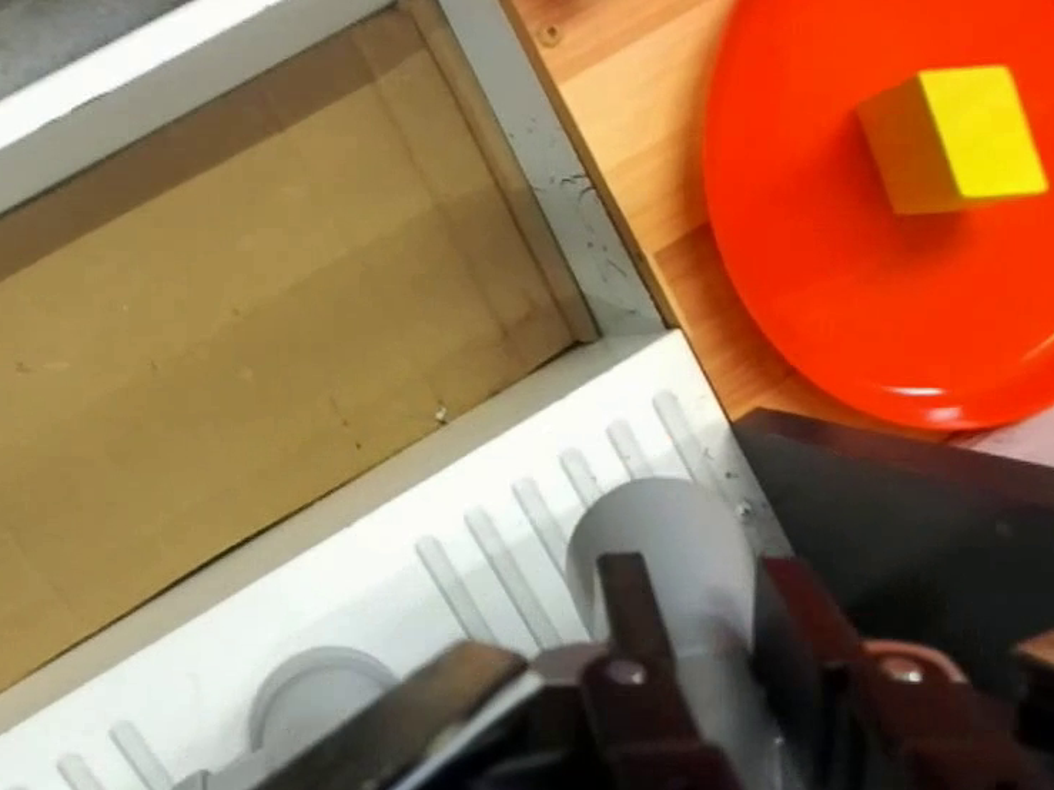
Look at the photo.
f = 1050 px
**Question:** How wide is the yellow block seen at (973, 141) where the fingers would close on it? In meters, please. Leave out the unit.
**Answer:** 0.046

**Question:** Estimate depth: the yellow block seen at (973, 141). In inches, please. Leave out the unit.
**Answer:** 11.6

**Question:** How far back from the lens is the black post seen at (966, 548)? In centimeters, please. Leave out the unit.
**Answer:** 23.2

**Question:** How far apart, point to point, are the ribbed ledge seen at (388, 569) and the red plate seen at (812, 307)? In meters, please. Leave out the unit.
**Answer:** 0.161

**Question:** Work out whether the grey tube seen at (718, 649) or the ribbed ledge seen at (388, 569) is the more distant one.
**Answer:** ribbed ledge

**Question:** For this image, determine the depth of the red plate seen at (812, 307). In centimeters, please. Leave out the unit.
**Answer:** 33.6

